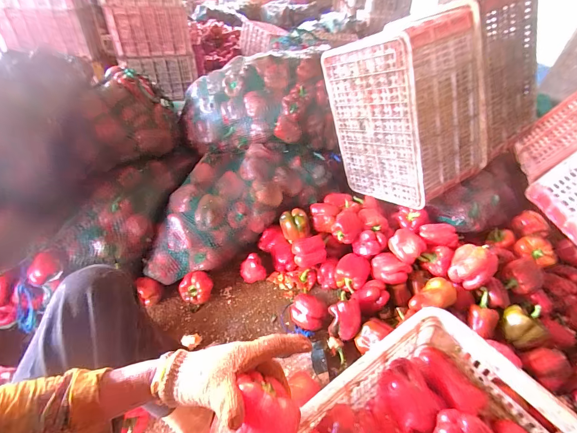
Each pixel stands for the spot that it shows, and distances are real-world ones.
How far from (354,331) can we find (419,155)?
518 mm

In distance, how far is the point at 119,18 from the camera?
71.42 inches

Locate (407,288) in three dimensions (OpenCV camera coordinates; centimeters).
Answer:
(35.9, 21.8, 94.1)

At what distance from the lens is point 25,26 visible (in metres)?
1.774

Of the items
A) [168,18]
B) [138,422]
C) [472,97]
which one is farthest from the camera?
[168,18]

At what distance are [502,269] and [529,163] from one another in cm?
47.2

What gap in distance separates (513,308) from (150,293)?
3.291 ft

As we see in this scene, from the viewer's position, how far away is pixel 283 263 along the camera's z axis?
102.1 centimetres

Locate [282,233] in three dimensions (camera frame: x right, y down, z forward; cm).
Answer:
(-2.0, 5.6, 105.5)

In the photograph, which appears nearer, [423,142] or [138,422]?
[138,422]

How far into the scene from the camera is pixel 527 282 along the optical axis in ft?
2.833

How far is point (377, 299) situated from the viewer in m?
0.874

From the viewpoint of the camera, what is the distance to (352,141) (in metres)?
1.087

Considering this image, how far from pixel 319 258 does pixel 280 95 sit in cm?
59.6

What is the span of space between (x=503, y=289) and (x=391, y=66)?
0.692 metres

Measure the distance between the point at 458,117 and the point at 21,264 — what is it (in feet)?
4.244

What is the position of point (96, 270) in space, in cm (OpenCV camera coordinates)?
(-29.6, 8.3, 47.9)

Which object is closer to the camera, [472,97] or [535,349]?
[535,349]

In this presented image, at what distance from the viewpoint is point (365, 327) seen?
2.704 feet

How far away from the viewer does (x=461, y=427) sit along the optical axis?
435mm

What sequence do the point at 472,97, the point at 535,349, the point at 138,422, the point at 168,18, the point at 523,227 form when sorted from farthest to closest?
the point at 168,18
the point at 523,227
the point at 472,97
the point at 535,349
the point at 138,422

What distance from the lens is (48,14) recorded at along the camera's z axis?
171.7 cm

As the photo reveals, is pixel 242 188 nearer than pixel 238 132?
Yes
